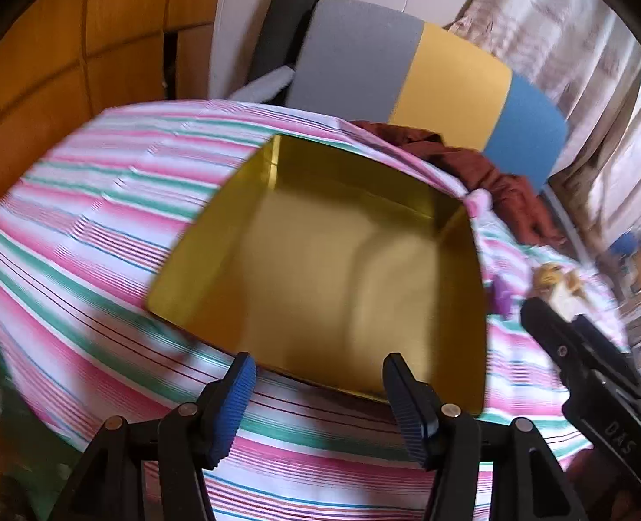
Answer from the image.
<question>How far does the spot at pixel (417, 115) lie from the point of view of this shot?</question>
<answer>approx. 810 mm</answer>
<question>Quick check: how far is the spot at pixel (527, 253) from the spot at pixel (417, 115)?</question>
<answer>approx. 652 mm</answer>
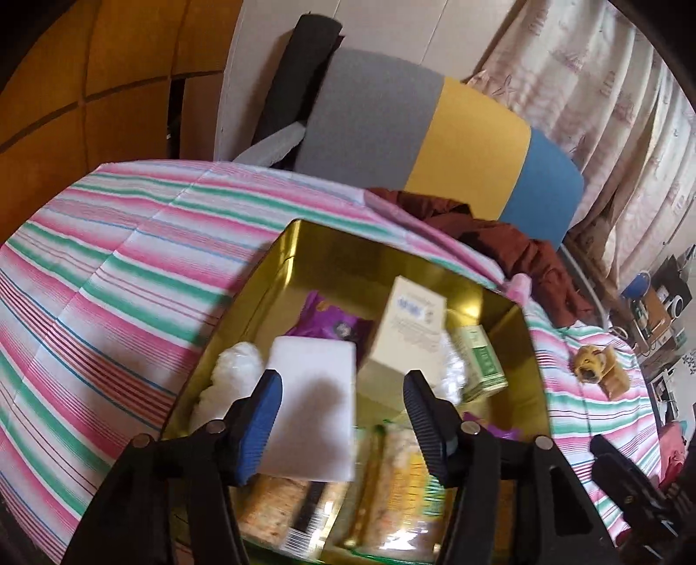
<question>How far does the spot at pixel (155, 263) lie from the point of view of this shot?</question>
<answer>approx. 229 mm</answer>
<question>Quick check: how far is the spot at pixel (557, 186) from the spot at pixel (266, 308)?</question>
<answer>approx. 1151 mm</answer>
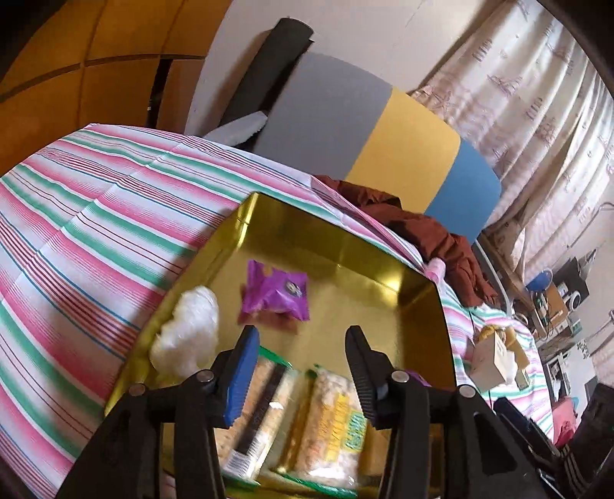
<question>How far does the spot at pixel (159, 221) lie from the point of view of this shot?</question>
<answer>approx. 237 mm</answer>
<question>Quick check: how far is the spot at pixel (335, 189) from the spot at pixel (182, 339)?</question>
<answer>approx. 605 mm</answer>
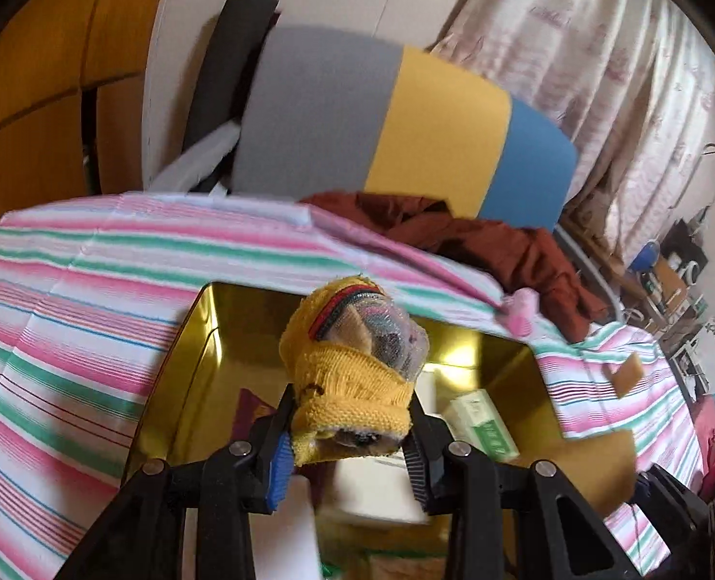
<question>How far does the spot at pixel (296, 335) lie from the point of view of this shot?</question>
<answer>approx. 97 mm</answer>
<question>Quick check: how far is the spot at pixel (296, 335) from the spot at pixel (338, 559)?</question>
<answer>approx. 142 mm</answer>
